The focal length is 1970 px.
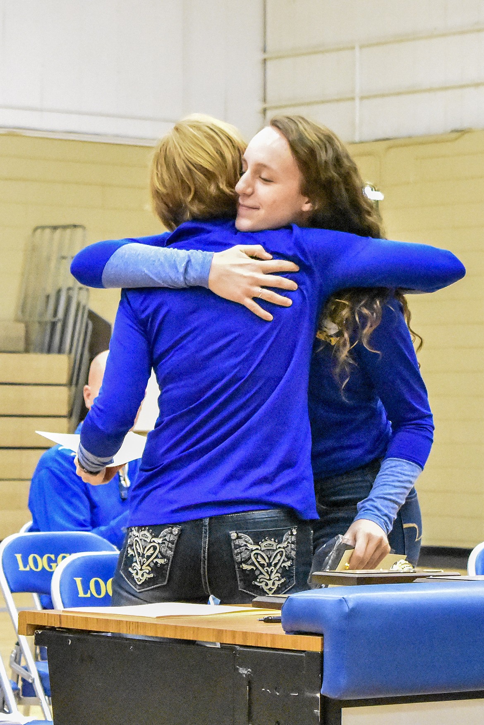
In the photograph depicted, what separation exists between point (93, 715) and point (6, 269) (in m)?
14.3

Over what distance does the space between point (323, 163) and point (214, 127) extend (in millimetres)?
189

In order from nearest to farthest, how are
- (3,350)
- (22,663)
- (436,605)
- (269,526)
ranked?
1. (436,605)
2. (269,526)
3. (22,663)
4. (3,350)

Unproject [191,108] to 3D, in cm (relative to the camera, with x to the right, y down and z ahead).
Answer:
(-44, -224, 1736)

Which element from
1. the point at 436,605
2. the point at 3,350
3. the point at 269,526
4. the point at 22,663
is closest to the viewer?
the point at 436,605

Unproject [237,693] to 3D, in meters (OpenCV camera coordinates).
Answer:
(0.00, 0.35, 2.11)

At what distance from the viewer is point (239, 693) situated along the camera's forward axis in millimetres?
2100

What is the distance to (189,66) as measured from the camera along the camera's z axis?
57.1 ft

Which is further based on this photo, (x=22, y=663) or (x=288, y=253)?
(x=22, y=663)

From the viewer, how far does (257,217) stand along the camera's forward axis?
9.90 feet

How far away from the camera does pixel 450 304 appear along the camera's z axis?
17.1 metres

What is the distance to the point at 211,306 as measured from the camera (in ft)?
9.52

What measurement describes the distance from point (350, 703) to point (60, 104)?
1488 centimetres

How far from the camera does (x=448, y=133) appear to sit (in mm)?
17094

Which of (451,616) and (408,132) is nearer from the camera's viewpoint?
(451,616)

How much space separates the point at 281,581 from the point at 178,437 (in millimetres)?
258

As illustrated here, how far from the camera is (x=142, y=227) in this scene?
17453 mm

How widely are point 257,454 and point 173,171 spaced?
51 centimetres

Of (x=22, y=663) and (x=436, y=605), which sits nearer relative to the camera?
(x=436, y=605)

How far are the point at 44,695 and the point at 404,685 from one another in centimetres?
358

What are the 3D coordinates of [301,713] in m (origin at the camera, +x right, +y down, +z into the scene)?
(0.06, 0.35, 1.98)

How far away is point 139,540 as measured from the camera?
9.37 feet

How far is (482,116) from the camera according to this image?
16.8 metres
